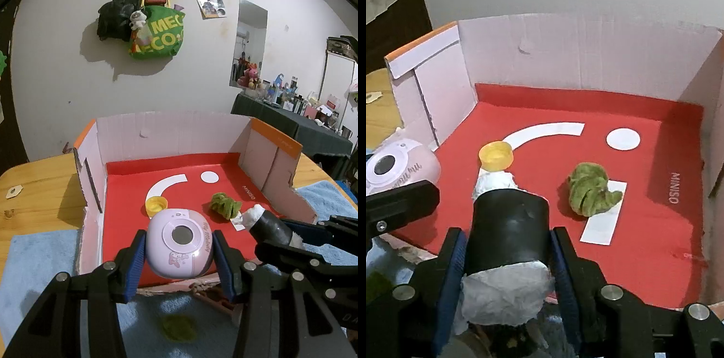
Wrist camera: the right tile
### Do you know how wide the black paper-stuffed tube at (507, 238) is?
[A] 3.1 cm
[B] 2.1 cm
A

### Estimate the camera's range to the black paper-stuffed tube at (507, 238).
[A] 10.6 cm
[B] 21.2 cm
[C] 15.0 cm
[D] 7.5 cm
A

